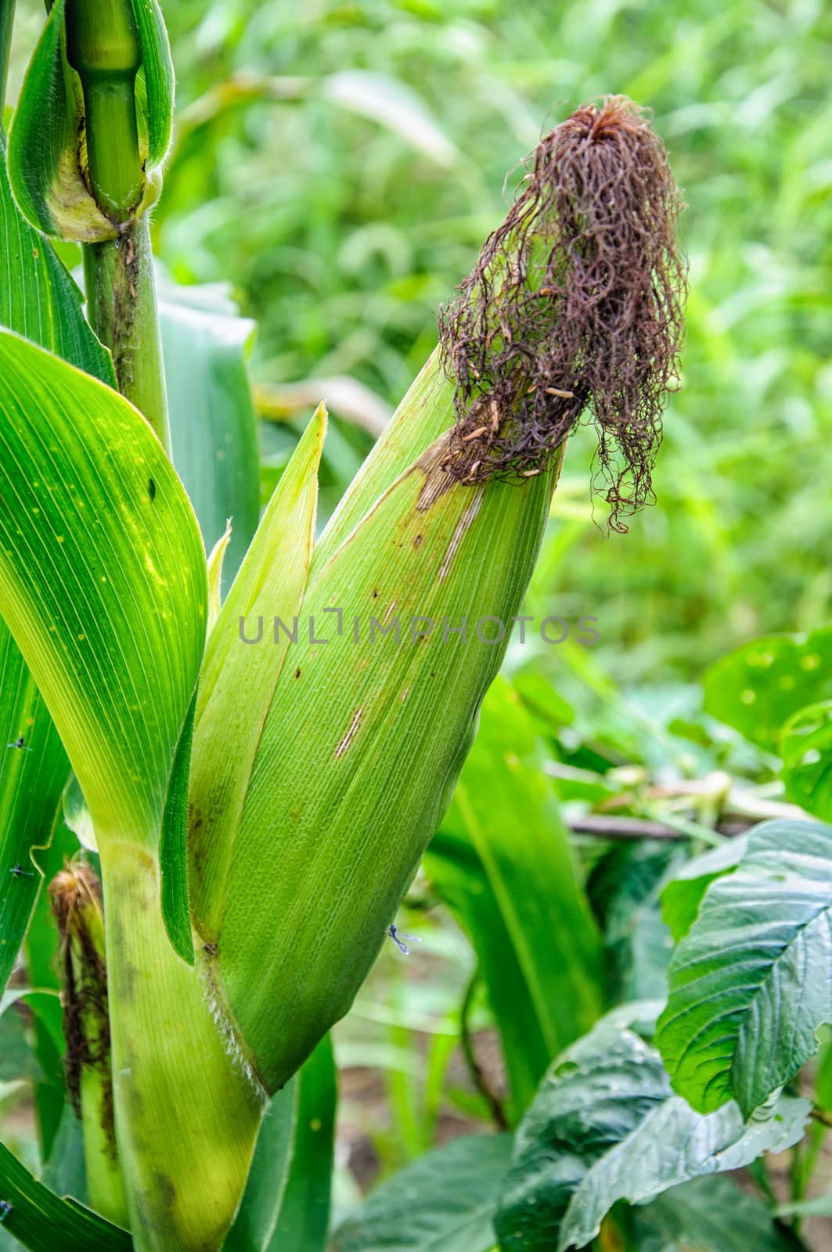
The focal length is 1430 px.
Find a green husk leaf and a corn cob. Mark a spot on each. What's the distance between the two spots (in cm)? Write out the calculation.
Green husk leaf: pixel (366, 746), depth ≈ 37.0 cm
Corn cob: pixel (440, 580), depth ≈ 36.6 cm
Difference across the image ≈ 4.7 cm
Depth difference = 37.0 - 36.6 = 0.4 cm
Straight-line distance = √(difference across the image² + depth difference²) = √(4.7² + 0.4²) = 4.7 cm
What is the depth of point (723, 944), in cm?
42.3
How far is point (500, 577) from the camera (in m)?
0.373
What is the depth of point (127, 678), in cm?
35.9
